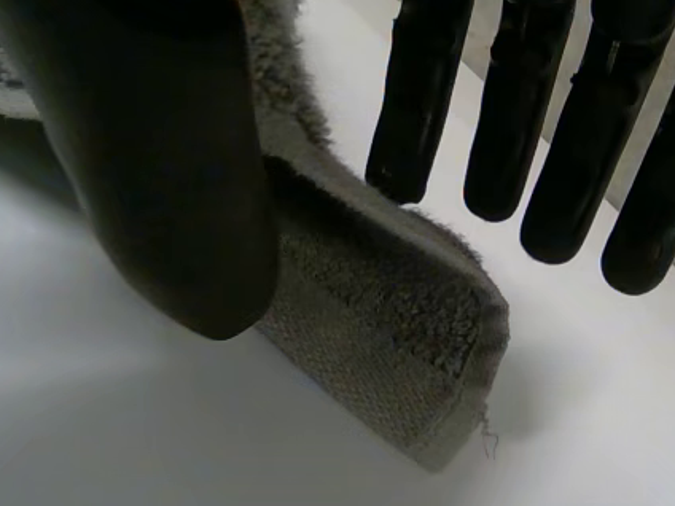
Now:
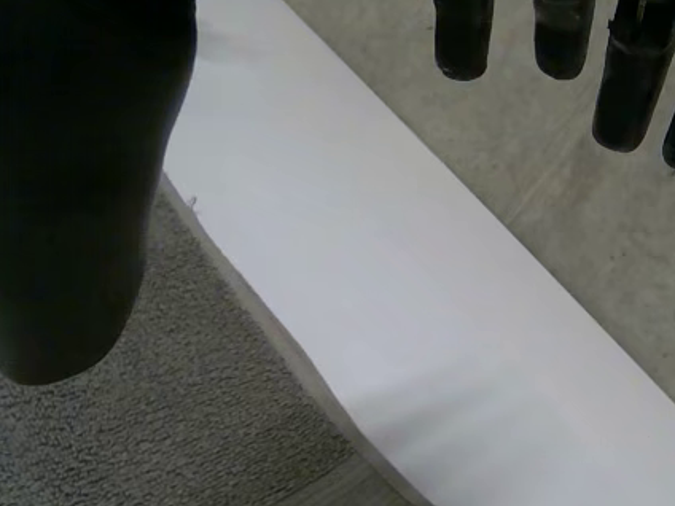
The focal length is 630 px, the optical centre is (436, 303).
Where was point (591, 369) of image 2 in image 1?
[674, 310]
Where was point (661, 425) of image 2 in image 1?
out of view
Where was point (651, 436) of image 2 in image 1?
out of view
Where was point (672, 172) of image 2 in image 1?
out of view
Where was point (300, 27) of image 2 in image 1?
out of view
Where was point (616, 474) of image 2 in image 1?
out of view
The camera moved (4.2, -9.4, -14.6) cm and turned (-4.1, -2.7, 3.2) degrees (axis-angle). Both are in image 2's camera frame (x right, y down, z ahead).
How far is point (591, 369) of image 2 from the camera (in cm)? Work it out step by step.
In image 1: (674, 310)
Lens distortion: small
Without the rotation = (674, 310) rotated by (4.1, 2.7, -3.2) degrees = (708, 250)
Shift in y = 250 − 369 = -119 px
Pixels from centre = 250 − 303 = -53 px
Depth = (focal length × move down − pixels from centre × move ahead) / shift = (630 × (-9.4) − (-53) × (-14.6)) / (-119) = (-5922 − 773.8) / (-119) = -6695.8 / (-119) = 56.3 cm
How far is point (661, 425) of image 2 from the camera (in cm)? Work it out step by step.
In image 1: out of view, so can't triangulate
Depth by eye ≈ 55.0 cm
